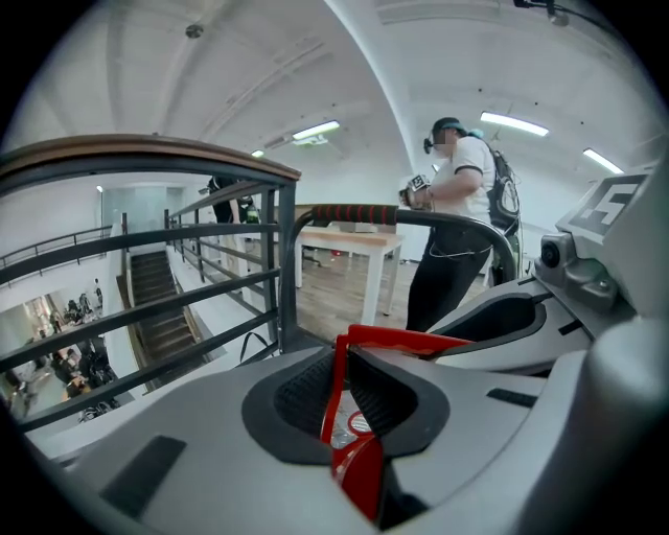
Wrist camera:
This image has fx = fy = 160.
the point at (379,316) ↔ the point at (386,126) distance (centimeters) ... 227
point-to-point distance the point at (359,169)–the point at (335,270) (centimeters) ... 303
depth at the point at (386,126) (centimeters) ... 159
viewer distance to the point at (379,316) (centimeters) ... 143
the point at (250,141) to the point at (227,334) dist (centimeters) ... 580
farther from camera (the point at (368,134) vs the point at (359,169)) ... point at (359,169)
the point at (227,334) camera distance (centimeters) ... 46
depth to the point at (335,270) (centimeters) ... 277
